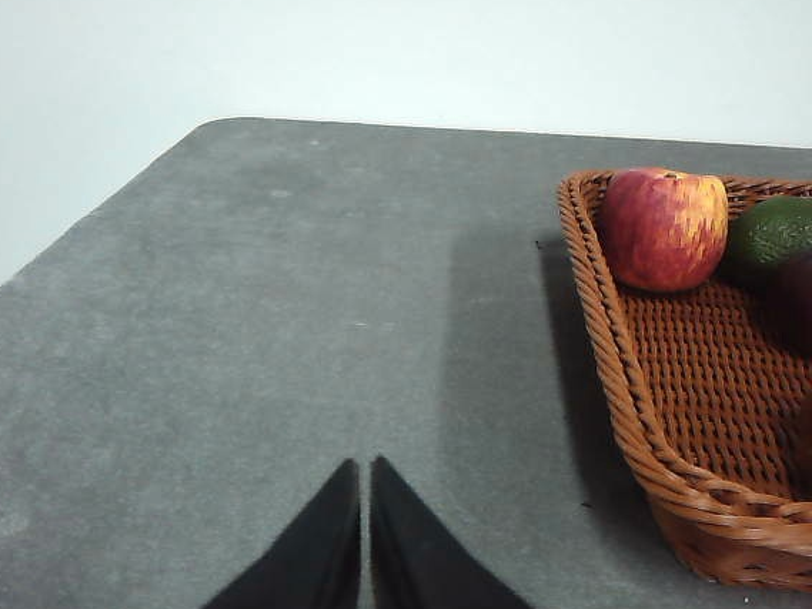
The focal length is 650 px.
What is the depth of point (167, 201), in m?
0.53
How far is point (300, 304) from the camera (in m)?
0.39
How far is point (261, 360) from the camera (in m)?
0.34
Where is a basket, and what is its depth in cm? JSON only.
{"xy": [705, 392], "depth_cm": 31.4}
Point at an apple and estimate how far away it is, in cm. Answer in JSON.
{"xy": [661, 227], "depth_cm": 35.6}
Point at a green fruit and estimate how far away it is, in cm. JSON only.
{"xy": [772, 231], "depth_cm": 36.8}
